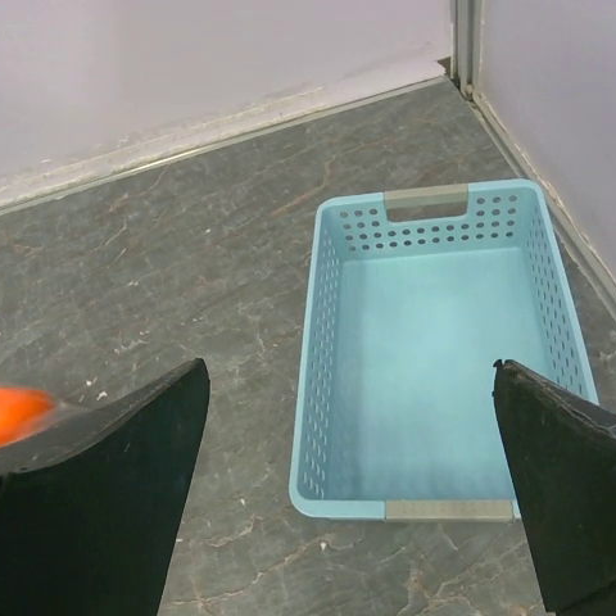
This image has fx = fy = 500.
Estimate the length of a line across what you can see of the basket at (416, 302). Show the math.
Physical size ~ 20.9 cm
Opposite edges: (301, 352), (584, 348)
Apparent size = sqrt((584 - 301)**2 + (352 - 348)**2) = 283 px
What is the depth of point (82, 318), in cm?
56.8
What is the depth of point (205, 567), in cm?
39.7
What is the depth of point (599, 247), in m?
0.521
